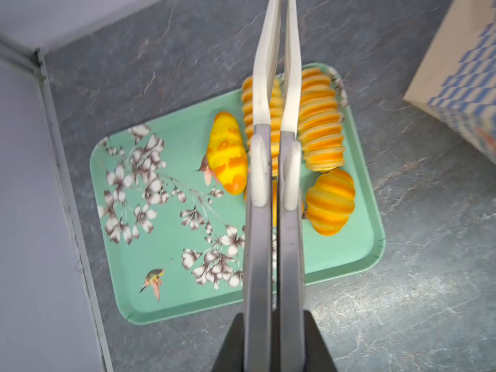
Looking down the gripper's axis, the fingertips are behind the yellow-orange fake bread at (332, 193) by 0.215 m.
The left/right gap between the gripper fingers and the green tray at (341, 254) measures 0.117 m right.
The sideways correction needed to align the end effector with the yellow-orange fake bread at (332, 193) is 0.090 m right.
As far as I can tell, the green tray is 0.351 m from the camera.
